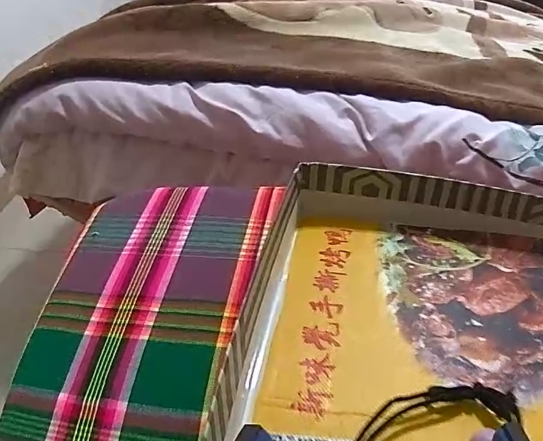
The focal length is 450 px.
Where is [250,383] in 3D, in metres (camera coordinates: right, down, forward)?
(-0.011, 0.071, 0.189)

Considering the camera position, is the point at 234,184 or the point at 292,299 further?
the point at 234,184

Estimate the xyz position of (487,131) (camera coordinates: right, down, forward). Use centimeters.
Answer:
(26.0, -12.2, 50.7)

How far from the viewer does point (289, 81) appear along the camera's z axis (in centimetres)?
58.6

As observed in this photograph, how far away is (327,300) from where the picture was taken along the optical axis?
0.226m

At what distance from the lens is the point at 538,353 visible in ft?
0.611

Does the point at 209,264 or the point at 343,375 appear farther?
the point at 209,264

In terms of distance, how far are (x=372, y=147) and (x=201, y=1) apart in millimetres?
580

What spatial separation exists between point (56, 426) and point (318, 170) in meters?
0.202

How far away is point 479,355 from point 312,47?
619mm

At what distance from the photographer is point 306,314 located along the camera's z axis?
0.220 m

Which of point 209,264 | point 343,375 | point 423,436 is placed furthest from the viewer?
point 209,264

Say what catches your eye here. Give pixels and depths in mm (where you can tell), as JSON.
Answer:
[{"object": "shallow cardboard tray", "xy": [464, 192], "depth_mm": 257}, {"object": "plaid cloth", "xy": [121, 359], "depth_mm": 208}, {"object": "black cord bracelet", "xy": [427, 439]}, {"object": "bed", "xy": [391, 97], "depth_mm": 574}]

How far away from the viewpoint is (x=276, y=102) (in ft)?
1.814

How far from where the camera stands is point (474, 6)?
1.403 m

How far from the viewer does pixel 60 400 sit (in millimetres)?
190

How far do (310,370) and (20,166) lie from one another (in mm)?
611

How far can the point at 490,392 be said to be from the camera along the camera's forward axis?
6.52 inches
